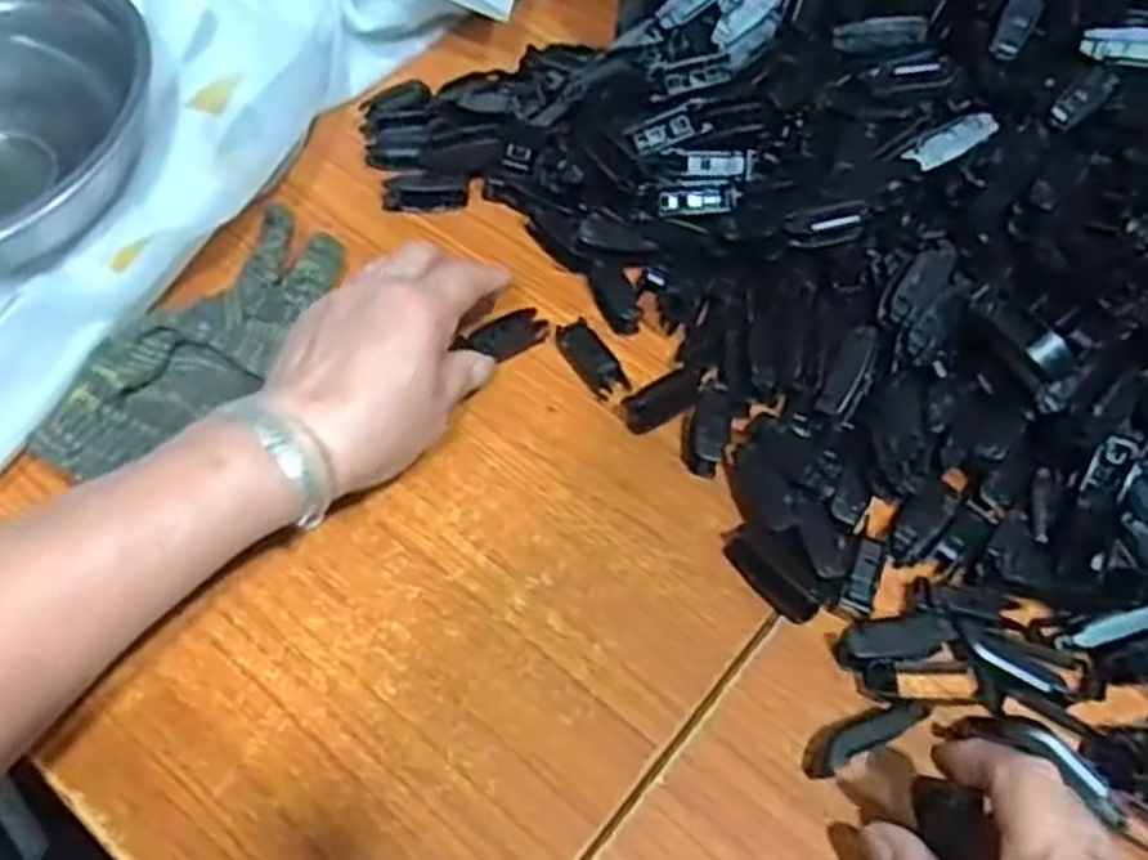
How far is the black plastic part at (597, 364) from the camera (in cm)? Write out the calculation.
Endpoints: (558, 326), (611, 394)
Real size ≈ 4.4 cm
Size in pixels = √((611 − 558)² + (394 − 326)²) = 86 px
Focal length ≈ 950 px
Depth = focal length × real size ÷ size in pixels = 950 × 4.4 ÷ 86 = 48.6 cm
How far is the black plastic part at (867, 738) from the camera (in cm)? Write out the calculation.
Endpoints: (804, 771), (921, 702)
Real size ≈ 5.5 cm
Size in pixels = √((921 − 804)² + (771 − 702)²) = 136 px
Depth = focal length × real size ÷ size in pixels = 950 × 5.5 ÷ 136 = 38.4 cm
